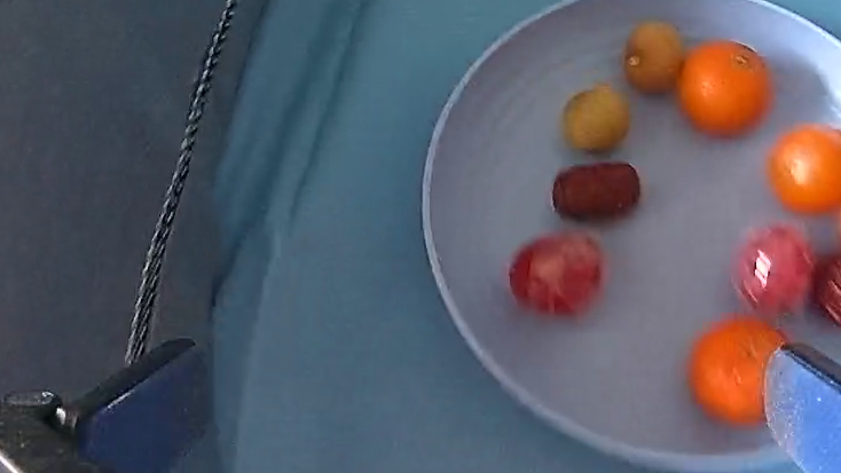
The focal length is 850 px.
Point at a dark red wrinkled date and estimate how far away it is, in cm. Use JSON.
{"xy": [591, 191], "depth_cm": 30.2}
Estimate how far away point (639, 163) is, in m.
0.321
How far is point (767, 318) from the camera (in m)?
0.284
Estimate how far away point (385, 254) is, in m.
0.299
